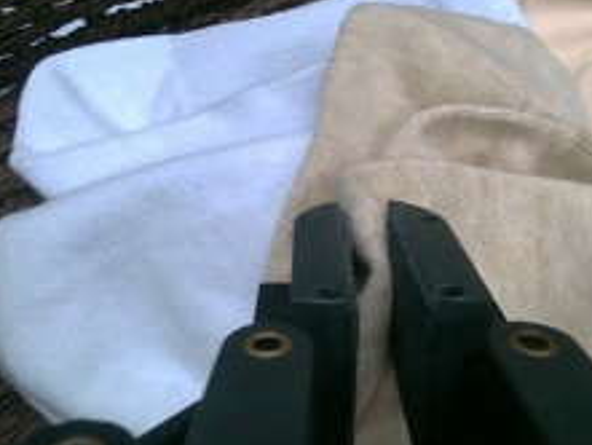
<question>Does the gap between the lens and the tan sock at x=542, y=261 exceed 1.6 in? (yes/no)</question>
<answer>yes</answer>
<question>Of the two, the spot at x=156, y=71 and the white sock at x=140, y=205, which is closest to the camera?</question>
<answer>The closer one is the white sock at x=140, y=205.</answer>
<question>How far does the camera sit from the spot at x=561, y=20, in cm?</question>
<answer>I'd estimate 17.4 cm.</answer>
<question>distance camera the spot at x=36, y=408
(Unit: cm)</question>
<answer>Depth: 13.0 cm.</answer>
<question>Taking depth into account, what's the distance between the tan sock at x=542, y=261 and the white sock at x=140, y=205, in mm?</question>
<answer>Somewhere around 87 mm.</answer>
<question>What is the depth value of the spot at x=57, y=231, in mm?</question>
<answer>Depth: 136 mm.</answer>
